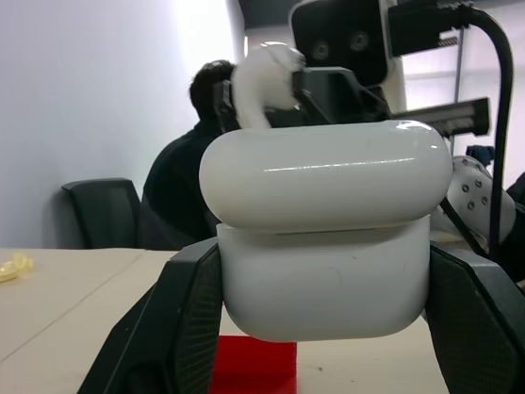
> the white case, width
4.9 cm
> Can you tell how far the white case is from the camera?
8.3 cm
